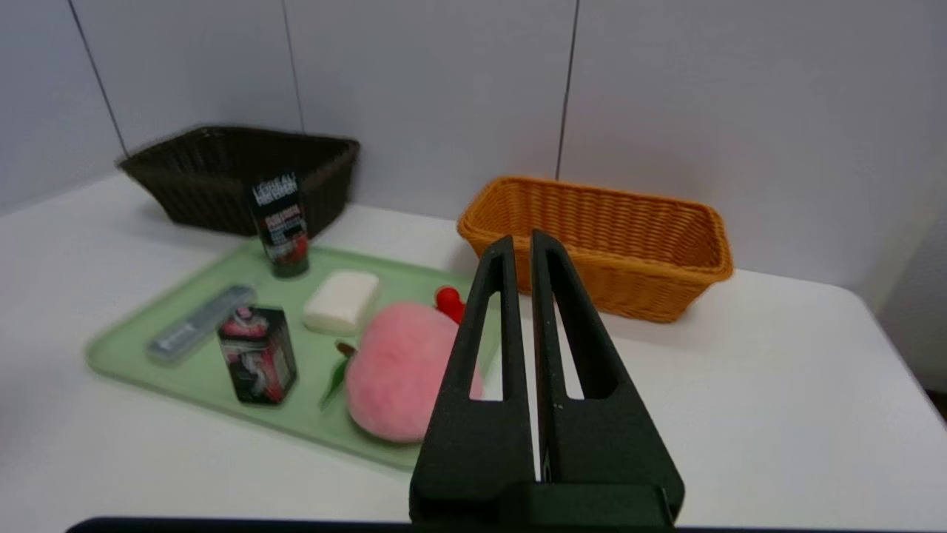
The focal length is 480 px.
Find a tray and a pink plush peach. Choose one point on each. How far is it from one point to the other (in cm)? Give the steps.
Tray: at (195, 380), depth ≈ 43.1 cm
Pink plush peach: at (399, 361), depth ≈ 36.2 cm
Gap in the image plane ≈ 19.8 cm
Depth gap = 43.1 − 36.2 = 6.9 cm
Straight-line distance = √(gap in the image plane² + depth gap²) = √(19.8² + 6.9²) = 21.0 cm
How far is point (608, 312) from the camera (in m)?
0.557
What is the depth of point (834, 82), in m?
0.514
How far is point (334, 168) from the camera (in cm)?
65.5
